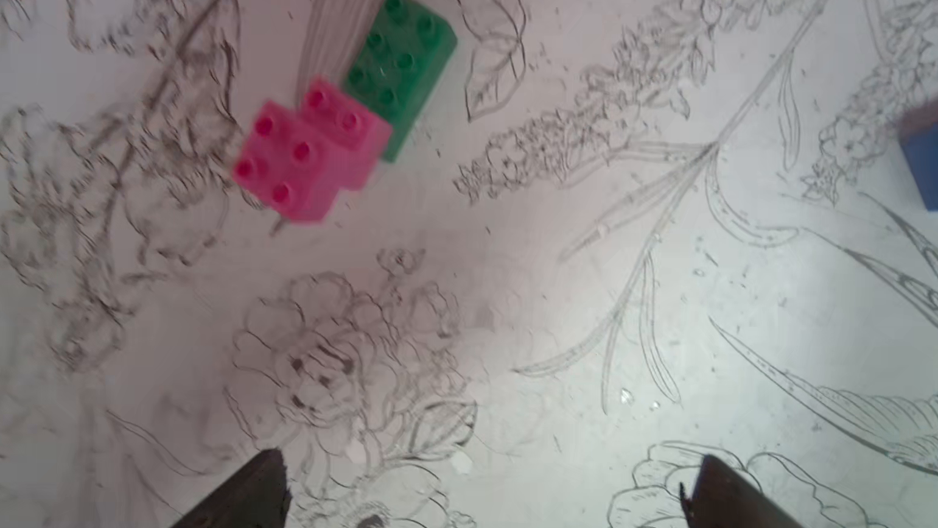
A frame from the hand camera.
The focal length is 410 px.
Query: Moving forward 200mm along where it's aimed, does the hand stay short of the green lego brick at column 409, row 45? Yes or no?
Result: No.
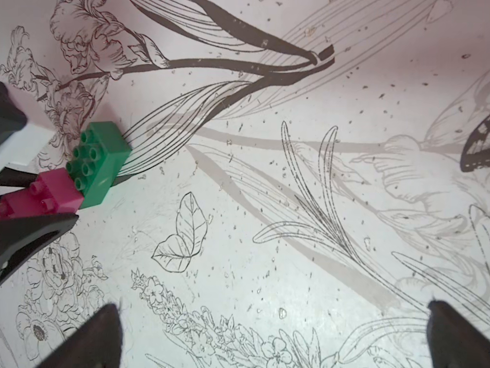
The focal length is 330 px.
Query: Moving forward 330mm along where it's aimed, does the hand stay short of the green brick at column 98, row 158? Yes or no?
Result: No.
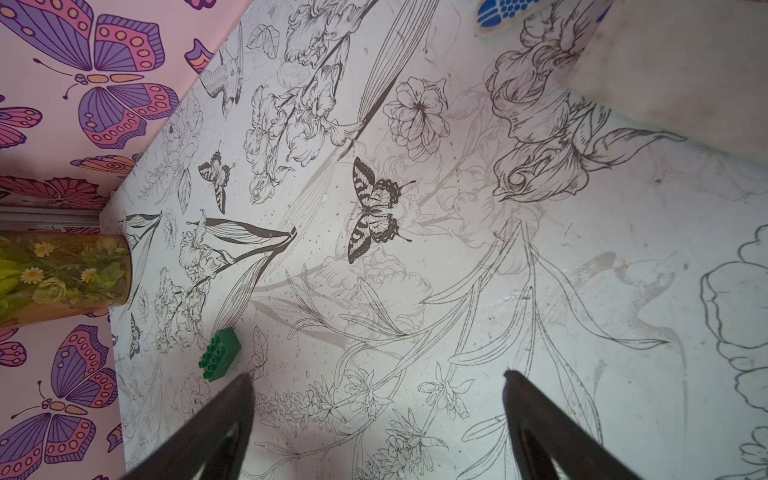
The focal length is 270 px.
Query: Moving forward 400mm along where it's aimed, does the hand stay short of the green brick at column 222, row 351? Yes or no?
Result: No.
